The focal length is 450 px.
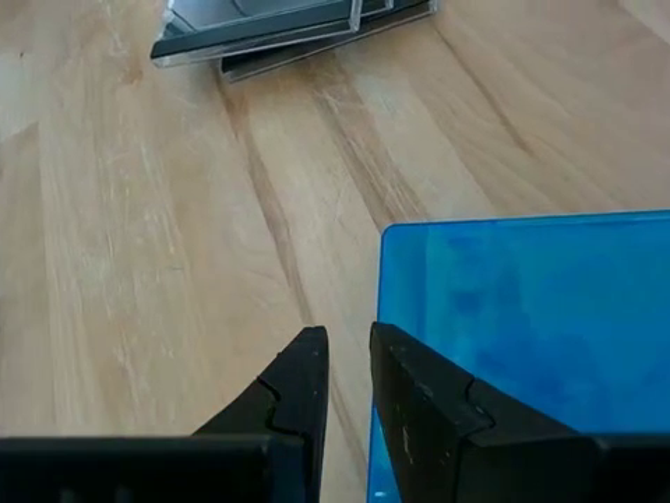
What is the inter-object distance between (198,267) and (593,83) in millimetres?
196

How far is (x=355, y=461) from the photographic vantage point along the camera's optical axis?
0.553 ft

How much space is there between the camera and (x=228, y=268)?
218 millimetres

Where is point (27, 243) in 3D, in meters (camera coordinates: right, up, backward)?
(-0.194, 0.005, -0.270)

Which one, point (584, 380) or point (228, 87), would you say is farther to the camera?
point (228, 87)

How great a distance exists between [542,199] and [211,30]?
7.45 inches

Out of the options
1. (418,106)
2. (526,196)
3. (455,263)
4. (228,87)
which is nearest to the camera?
(455,263)

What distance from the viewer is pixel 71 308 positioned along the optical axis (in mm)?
239

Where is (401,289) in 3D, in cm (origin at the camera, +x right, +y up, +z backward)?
(2.3, -1.4, -16.4)

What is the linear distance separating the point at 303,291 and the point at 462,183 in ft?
0.273

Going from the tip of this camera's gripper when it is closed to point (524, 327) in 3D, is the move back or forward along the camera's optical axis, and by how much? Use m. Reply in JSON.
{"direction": "forward", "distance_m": 0.035}

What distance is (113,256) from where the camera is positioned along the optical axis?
24.4 cm

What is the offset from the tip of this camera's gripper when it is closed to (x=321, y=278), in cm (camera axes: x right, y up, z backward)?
(-0.8, 0.8, -9.2)

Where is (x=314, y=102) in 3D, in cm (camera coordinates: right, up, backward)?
(-1.1, 7.9, -24.2)

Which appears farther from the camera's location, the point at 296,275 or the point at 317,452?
the point at 296,275

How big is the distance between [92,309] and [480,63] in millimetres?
233

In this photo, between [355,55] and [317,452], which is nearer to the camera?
[317,452]

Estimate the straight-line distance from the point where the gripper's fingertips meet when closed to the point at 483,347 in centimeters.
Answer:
5.9

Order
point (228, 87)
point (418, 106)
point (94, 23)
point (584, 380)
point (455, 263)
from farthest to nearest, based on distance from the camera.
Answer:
point (94, 23), point (228, 87), point (418, 106), point (455, 263), point (584, 380)

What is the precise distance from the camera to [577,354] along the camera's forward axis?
137 millimetres

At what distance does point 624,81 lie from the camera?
195mm

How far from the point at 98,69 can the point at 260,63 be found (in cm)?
14.4

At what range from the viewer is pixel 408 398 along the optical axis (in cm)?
7.9

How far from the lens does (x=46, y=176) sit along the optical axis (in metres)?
0.289

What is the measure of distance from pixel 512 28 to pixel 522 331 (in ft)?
0.508

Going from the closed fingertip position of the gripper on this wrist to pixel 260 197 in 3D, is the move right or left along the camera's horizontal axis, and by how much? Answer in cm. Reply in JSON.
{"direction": "left", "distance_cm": 4.0}

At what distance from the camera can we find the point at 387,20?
243 millimetres
